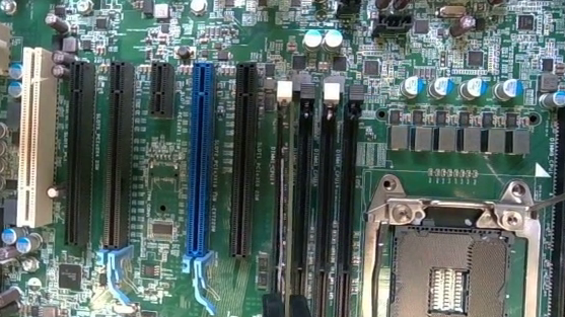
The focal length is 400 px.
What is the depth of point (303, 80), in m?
0.182
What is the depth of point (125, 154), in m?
0.196
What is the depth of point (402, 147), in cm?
17.9
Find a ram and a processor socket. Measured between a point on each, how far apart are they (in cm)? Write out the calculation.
Ram: pixel (283, 203), depth: about 18.8 cm
Processor socket: pixel (451, 290), depth: about 18.1 cm
Gap in the image plane: about 8.6 cm
Depth gap = 18.8 - 18.1 = 0.7 cm
Straight-line distance = sqrt(gap in the image plane^2 + depth gap^2) = sqrt(8.6^2 + 0.7^2) = 8.6 cm
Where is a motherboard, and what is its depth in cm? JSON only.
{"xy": [162, 181], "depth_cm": 19.7}
